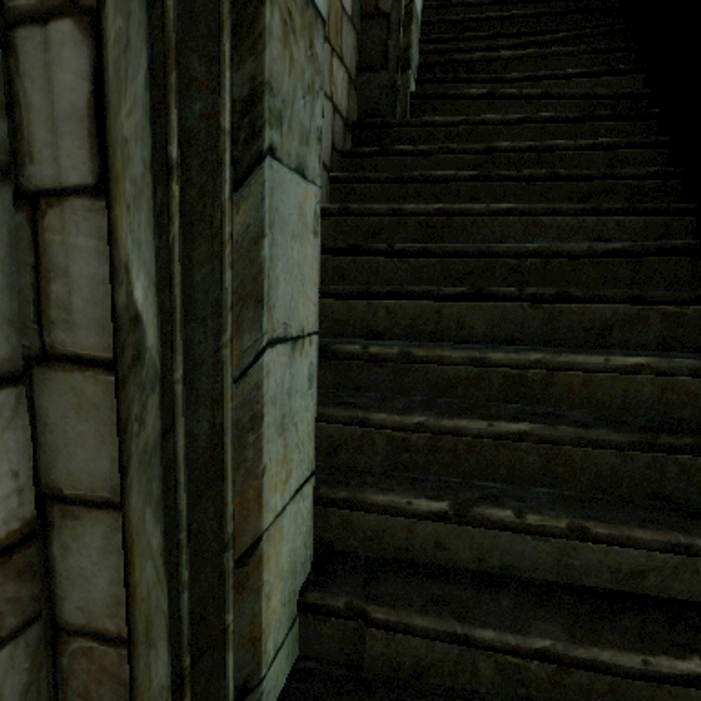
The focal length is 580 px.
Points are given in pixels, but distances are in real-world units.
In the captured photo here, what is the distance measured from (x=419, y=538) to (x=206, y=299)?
1128 mm

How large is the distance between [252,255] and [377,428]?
1104 millimetres

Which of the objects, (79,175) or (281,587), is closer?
(79,175)

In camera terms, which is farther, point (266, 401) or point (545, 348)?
point (545, 348)

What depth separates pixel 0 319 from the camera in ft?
3.86

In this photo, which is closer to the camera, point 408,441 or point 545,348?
point 408,441

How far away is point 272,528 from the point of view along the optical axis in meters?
1.43

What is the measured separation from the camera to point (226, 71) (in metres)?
1.24

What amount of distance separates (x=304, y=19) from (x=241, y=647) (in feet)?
5.13

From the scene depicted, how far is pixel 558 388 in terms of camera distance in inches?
92.7

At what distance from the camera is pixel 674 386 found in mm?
2263

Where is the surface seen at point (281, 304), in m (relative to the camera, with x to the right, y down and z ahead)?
(-0.17, -0.10, 1.42)

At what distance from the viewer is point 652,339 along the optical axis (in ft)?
8.37

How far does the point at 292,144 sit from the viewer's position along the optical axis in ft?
4.77

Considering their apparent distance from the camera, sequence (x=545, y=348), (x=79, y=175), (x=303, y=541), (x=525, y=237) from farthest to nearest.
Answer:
1. (x=525, y=237)
2. (x=545, y=348)
3. (x=303, y=541)
4. (x=79, y=175)

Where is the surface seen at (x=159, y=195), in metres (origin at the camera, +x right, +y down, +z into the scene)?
(-0.39, -0.31, 1.22)

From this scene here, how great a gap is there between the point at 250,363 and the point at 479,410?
47.5 inches

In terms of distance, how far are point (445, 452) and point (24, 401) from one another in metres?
1.46

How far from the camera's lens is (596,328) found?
260cm

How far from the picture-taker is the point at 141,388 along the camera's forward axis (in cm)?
117

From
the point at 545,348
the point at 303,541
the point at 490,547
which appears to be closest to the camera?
the point at 303,541

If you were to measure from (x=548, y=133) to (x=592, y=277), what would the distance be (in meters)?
1.55

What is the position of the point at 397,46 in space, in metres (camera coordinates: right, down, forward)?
(0.32, -2.11, 4.38)
